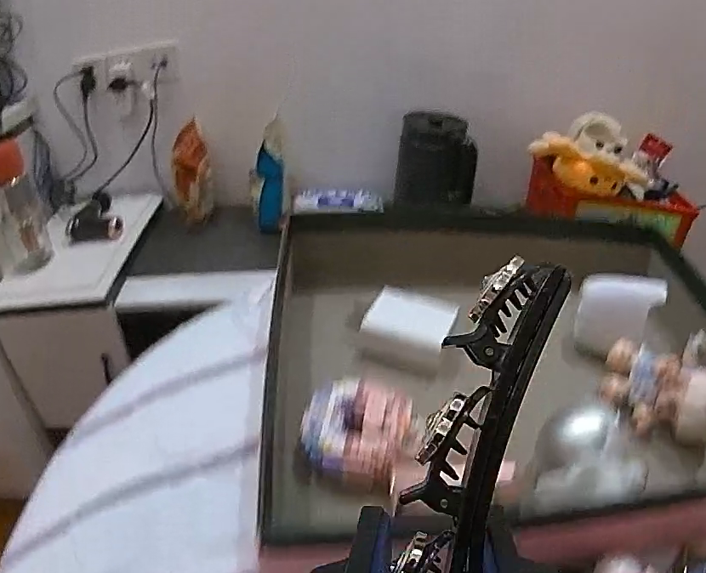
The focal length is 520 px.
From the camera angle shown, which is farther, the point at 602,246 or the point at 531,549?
the point at 602,246

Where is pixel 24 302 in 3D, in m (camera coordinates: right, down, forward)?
(-0.631, -0.002, 0.864)

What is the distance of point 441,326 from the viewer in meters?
0.303

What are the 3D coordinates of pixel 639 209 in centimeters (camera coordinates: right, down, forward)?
(56.7, -17.8, 94.5)

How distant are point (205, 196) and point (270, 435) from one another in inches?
38.15

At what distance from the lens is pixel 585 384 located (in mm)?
297

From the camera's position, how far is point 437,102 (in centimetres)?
109.1

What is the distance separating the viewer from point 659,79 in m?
1.023

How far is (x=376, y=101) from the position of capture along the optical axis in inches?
42.93

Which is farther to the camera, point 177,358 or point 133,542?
point 177,358

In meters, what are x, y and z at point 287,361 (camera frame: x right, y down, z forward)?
(-0.039, 0.043, 0.301)

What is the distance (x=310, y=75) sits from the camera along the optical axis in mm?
1054

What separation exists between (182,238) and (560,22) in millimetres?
922

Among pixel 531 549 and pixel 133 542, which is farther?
pixel 133 542

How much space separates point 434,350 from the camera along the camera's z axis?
0.294 metres

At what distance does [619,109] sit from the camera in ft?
3.535

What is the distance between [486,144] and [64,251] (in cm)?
93.9

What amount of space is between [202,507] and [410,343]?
14.6cm

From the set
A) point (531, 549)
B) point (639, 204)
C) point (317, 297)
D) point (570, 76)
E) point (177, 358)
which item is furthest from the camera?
point (570, 76)

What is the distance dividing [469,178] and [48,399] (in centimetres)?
101.8

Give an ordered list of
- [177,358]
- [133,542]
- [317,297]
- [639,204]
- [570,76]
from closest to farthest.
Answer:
[133,542]
[177,358]
[317,297]
[639,204]
[570,76]

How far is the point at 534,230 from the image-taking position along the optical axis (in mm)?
368

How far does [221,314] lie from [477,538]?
0.288m
